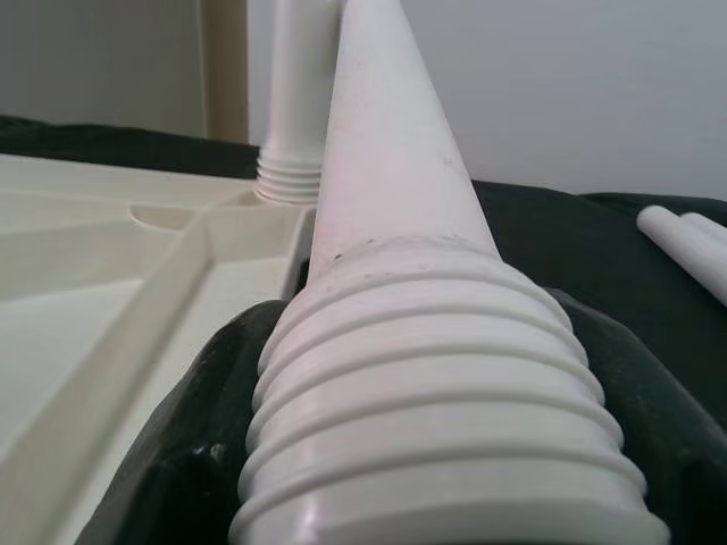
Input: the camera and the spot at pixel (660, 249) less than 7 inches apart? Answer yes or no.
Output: No
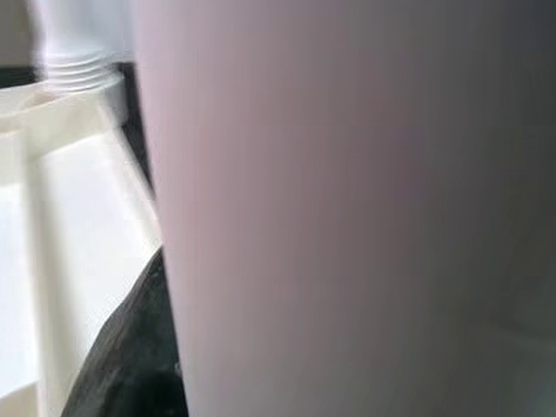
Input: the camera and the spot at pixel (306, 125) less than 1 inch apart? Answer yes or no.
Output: No
